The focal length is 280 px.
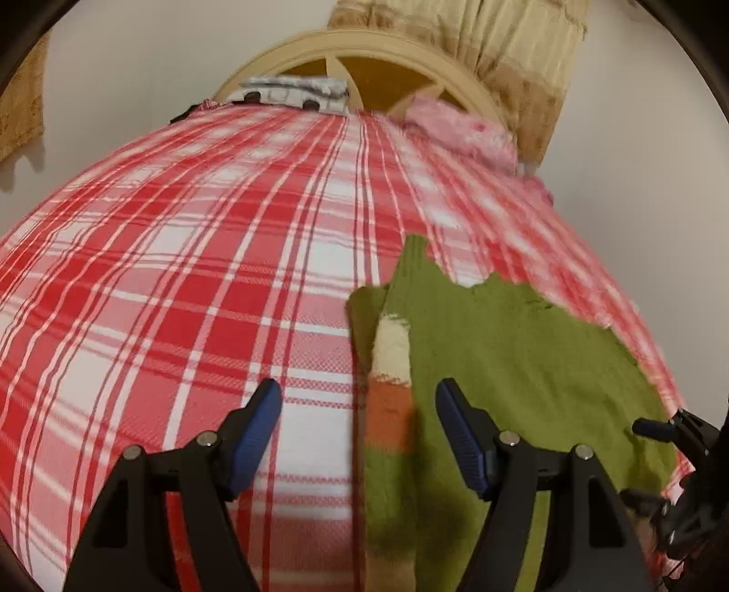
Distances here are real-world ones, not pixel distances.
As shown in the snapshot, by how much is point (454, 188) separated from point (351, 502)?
0.590 meters

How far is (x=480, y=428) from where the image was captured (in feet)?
0.255

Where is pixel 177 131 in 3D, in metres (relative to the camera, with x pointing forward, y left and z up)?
(0.502, 0.473, 0.478)

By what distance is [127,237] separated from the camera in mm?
208

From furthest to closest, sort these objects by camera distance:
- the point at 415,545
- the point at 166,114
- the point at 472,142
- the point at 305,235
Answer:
the point at 166,114
the point at 472,142
the point at 305,235
the point at 415,545

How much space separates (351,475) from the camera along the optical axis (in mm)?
131

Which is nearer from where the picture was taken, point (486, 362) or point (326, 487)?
point (326, 487)

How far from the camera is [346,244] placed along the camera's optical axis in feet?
0.887

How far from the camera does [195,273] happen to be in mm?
200

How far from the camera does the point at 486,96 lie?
1.090 meters

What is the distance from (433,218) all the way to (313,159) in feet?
0.828

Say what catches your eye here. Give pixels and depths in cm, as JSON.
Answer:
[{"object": "green knitted garment", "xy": [515, 364], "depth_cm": 19.0}, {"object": "bedspread", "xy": [182, 273], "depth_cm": 19.7}]

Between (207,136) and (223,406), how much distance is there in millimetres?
631

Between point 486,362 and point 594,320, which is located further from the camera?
point 594,320

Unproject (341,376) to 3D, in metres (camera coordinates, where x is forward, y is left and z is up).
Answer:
(0.173, 0.010, -0.041)

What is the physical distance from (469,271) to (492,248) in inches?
3.98

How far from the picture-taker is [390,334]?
0.157 meters

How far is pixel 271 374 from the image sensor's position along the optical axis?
163mm
